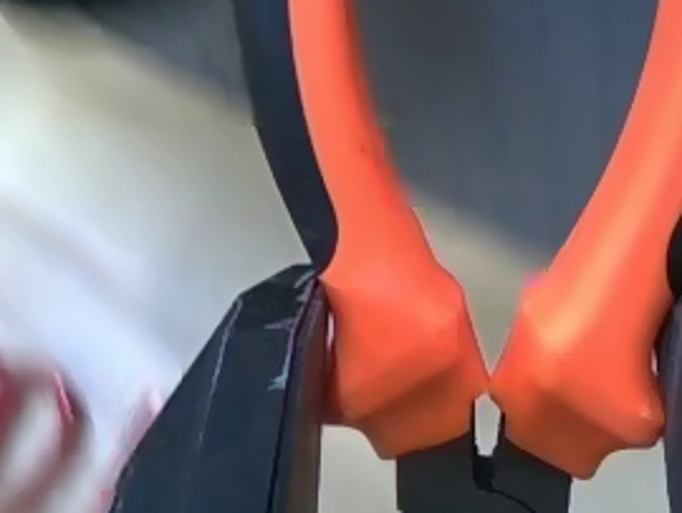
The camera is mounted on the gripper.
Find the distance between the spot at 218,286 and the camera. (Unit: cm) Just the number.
46.8

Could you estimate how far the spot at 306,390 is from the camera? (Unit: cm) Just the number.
9.9

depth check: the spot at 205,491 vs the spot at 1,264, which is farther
spot at 1,264

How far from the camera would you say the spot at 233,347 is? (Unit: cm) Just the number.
10.2

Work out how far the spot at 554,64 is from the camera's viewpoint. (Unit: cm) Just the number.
30.8

